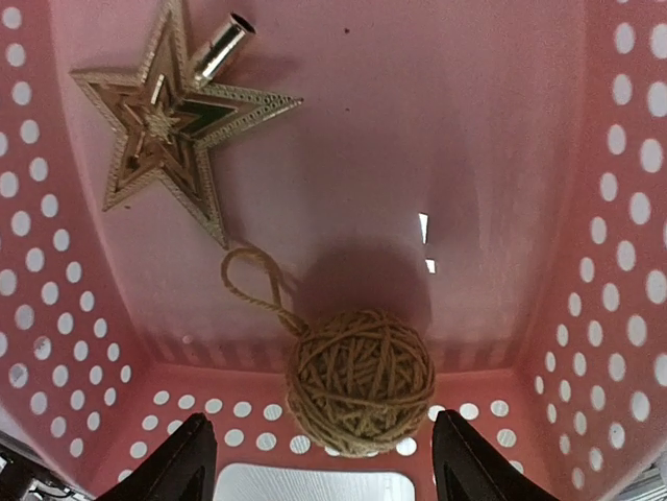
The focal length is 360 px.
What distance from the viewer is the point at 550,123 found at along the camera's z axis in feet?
0.314

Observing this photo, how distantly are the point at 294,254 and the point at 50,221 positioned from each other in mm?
98

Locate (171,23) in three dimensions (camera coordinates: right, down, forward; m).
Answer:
(-0.050, -0.073, 0.092)

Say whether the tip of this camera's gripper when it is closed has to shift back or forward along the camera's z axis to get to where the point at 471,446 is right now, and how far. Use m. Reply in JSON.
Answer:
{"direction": "back", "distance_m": 0.023}

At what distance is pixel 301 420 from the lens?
113 mm

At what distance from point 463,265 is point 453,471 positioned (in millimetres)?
73

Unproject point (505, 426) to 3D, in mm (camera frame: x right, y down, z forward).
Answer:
(78, 75, 129)

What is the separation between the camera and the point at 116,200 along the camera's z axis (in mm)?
127

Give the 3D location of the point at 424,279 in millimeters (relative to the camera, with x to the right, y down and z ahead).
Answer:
(37, 10, 131)

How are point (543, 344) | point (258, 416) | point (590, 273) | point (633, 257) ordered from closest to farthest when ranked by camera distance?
point (633, 257) → point (590, 273) → point (543, 344) → point (258, 416)

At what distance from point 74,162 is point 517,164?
0.168 m

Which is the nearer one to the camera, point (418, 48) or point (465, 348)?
point (418, 48)

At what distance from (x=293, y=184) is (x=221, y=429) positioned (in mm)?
111

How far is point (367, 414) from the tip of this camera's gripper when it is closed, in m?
0.016

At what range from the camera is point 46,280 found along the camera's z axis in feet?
0.354

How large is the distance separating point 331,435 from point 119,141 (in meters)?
0.128

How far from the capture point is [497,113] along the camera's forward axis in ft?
0.320

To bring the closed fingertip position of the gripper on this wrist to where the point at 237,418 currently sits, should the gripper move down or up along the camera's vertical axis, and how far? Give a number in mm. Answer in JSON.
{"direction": "down", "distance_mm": 24}

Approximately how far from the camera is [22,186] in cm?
9.5

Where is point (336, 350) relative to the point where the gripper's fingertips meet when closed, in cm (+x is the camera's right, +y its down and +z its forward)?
(0.4, -2.1, 1.8)

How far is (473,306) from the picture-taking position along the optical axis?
13.5 centimetres

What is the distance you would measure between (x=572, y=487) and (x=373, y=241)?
121 millimetres

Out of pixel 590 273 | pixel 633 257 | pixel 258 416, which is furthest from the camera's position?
pixel 258 416

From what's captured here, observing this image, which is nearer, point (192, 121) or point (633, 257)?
point (633, 257)

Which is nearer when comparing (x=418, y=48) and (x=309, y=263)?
(x=418, y=48)

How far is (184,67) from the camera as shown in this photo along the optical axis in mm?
98

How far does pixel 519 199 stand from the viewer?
11.1 cm
